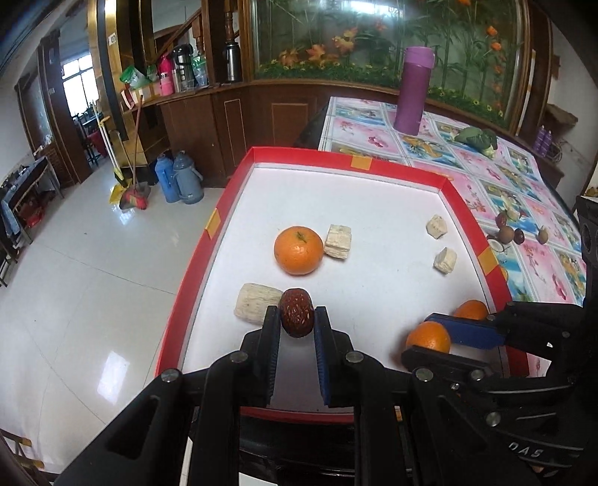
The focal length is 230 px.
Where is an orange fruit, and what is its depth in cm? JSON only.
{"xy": [298, 247], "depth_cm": 15.3}
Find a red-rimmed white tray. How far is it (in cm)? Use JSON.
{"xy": [376, 294], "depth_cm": 16.4}
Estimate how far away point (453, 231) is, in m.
0.220
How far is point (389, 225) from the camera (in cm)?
21.5
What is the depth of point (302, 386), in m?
0.122
